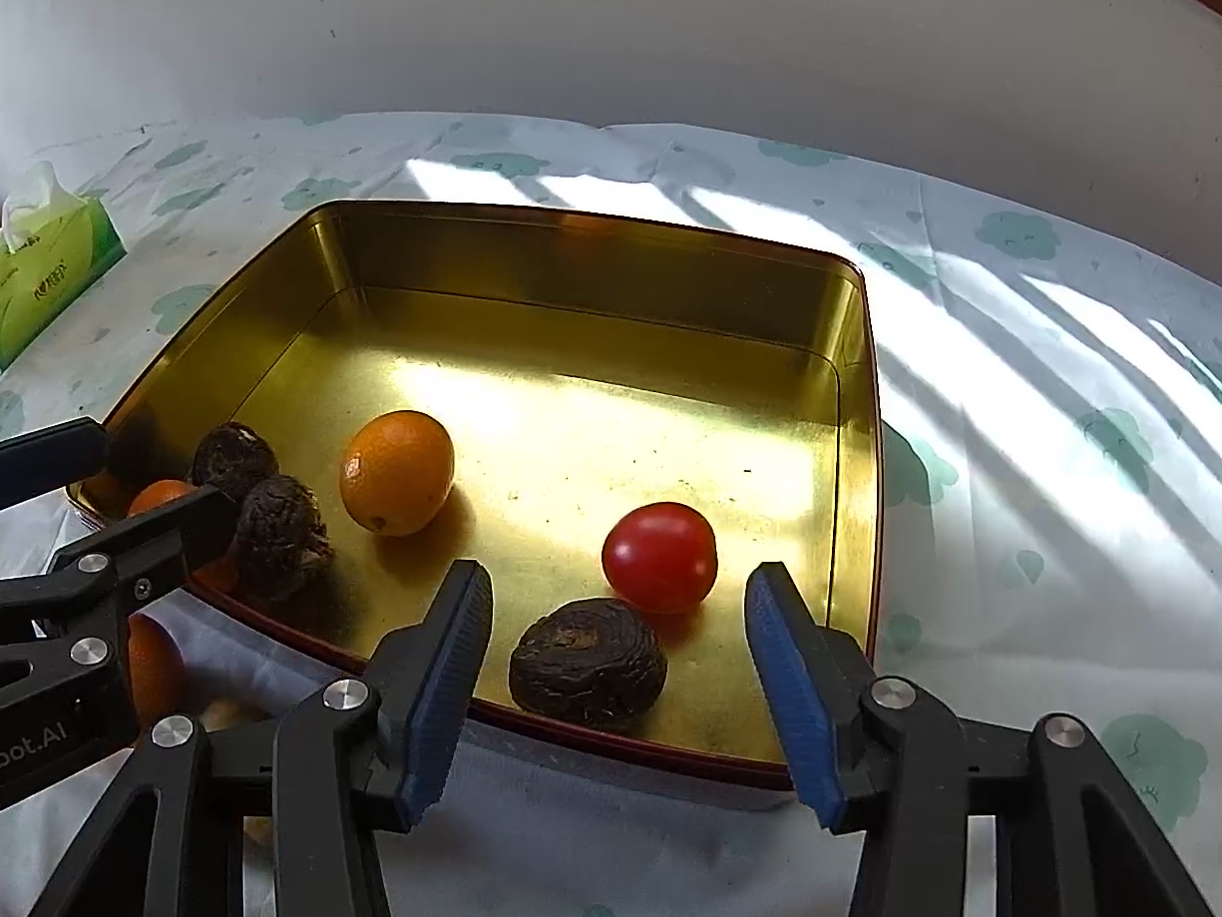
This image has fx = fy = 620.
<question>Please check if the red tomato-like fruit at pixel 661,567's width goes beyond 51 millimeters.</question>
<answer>No</answer>
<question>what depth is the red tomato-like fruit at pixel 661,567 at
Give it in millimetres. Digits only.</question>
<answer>155</answer>
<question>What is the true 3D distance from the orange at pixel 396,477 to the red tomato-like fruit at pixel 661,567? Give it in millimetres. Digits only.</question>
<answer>80</answer>
